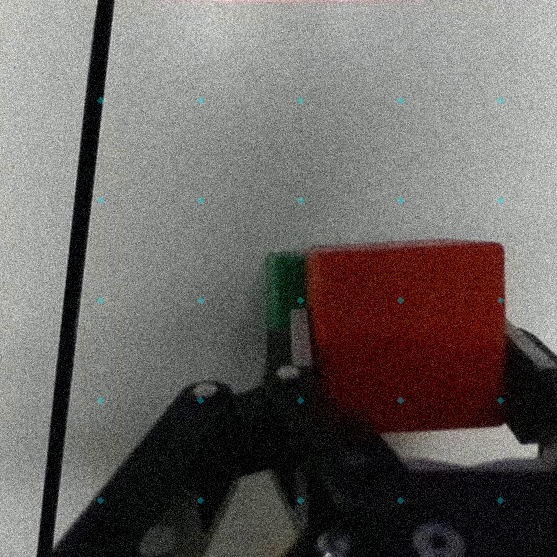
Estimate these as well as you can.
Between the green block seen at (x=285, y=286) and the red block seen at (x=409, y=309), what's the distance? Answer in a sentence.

It comes to 6 centimeters.

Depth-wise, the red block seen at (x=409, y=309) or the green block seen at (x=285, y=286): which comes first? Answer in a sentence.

The red block is nearer the lens.

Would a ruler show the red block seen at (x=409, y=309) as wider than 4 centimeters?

Yes

